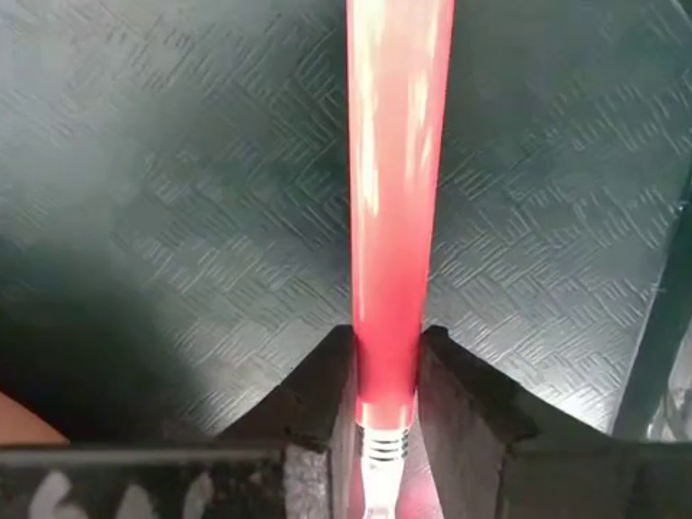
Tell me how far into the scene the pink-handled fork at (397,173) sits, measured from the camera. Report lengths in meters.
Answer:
0.084
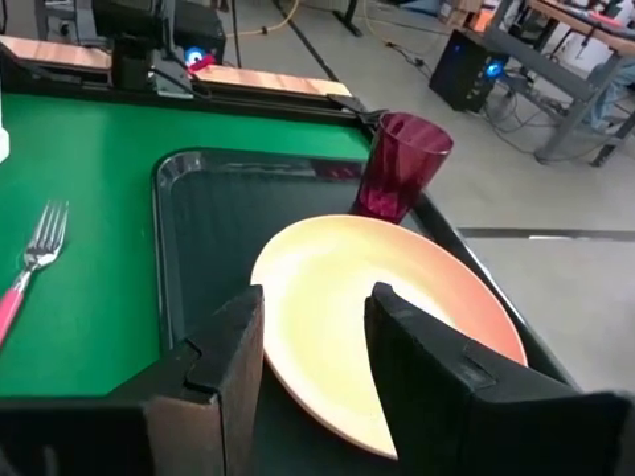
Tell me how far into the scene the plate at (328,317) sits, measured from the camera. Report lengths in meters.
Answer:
0.394
